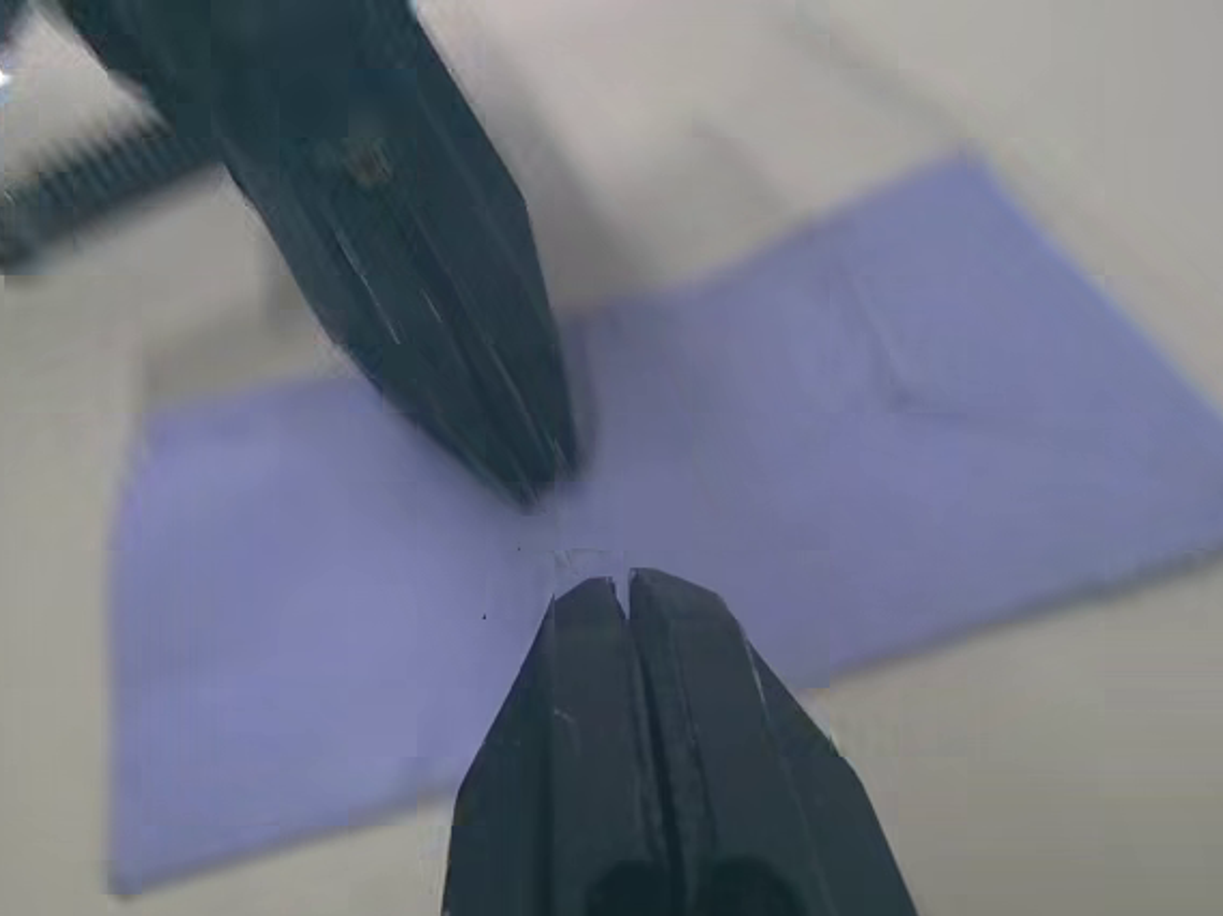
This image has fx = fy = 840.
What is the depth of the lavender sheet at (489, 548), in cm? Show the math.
True size: about 14.8 cm
Edge pixels: (115, 668), (1143, 339)
Size in the image = sqrt((1143 - 115)^2 + (668 - 339)^2) = 1079 px
Depth = focal length * true size / size in the image = 840 * 14.8 / 1079 = 11.5 cm
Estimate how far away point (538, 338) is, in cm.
11.4
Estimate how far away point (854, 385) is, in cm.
11.8
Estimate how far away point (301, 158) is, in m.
0.113
